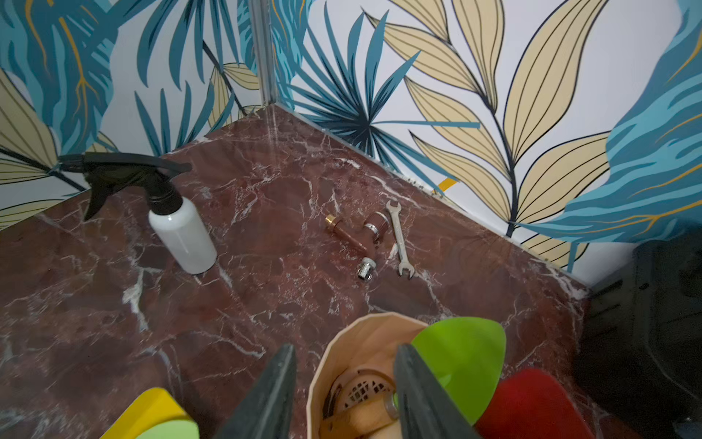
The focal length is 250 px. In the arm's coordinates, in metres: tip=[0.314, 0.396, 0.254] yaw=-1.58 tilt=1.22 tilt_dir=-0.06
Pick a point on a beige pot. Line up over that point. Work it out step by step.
Beige pot: pixel (362, 348)
Where the gripper would land: (319, 421)
Error right in the image ~ 0.042 m
Error up in the image ~ 0.059 m
Image right, in the arm's axes = (cos(yaw), sin(yaw)) = (cos(-1.58), sin(-1.58)) = (-0.009, -1.000)
Image up, in the arm's axes = (-sin(yaw), cos(yaw)) = (1.000, -0.009)
Move = error right * image right + error up * image up = 0.042 * (-0.009, -1.000) + 0.059 * (1.000, -0.009) = (0.059, -0.043) m
Target = tip + move = (0.314, 0.396) + (0.059, -0.043) = (0.373, 0.353) m
Length of the move = sqrt(0.059**2 + (-0.043)**2) = 0.073 m
Lined up to begin with (within 0.02 m)? 0.073 >= 0.02, so no
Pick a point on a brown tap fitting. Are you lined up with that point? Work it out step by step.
Brown tap fitting: pixel (362, 238)
Where the gripper would land: (319, 421)
Error right in the image ~ 0.052 m
Error up in the image ~ 0.218 m
Image right, in the arm's axes = (cos(yaw), sin(yaw)) = (cos(-1.58), sin(-1.58)) = (-0.009, -1.000)
Image up, in the arm's axes = (-sin(yaw), cos(yaw)) = (1.000, -0.009)
Move = error right * image right + error up * image up = 0.052 * (-0.009, -1.000) + 0.218 * (1.000, -0.009) = (0.218, -0.054) m
Target = tip + move = (0.314, 0.396) + (0.218, -0.054) = (0.532, 0.342) m
Length of the move = sqrt(0.218**2 + (-0.054)**2) = 0.225 m
Lined up (within 0.02 m)? 0.225 >= 0.02, so no
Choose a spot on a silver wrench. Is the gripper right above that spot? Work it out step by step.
Silver wrench: pixel (391, 207)
Where the gripper would land: (319, 421)
Error right in the image ~ 0.113 m
Error up in the image ~ 0.301 m
Image right, in the arm's axes = (cos(yaw), sin(yaw)) = (cos(-1.58), sin(-1.58)) = (-0.009, -1.000)
Image up, in the arm's axes = (-sin(yaw), cos(yaw)) = (1.000, -0.009)
Move = error right * image right + error up * image up = 0.113 * (-0.009, -1.000) + 0.301 * (1.000, -0.009) = (0.300, -0.116) m
Target = tip + move = (0.314, 0.396) + (0.300, -0.116) = (0.614, 0.280) m
Length of the move = sqrt(0.300**2 + (-0.116)**2) = 0.322 m
Lined up (within 0.02 m)? 0.322 >= 0.02, so no
